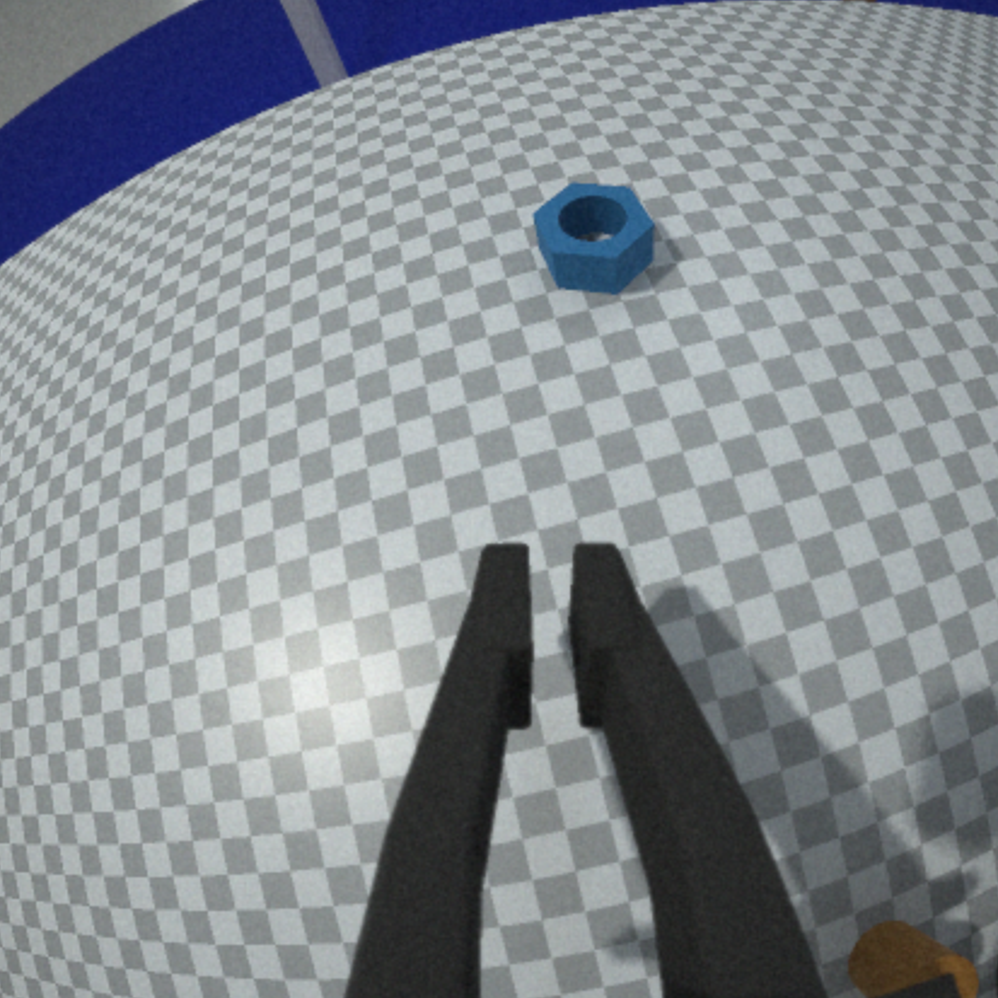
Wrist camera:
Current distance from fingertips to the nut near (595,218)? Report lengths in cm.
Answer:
15.1 cm.
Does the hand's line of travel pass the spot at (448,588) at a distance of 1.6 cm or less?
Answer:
No.
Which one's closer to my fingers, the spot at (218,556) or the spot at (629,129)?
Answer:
The spot at (218,556).
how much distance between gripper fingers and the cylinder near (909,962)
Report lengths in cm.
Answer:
13.7 cm.
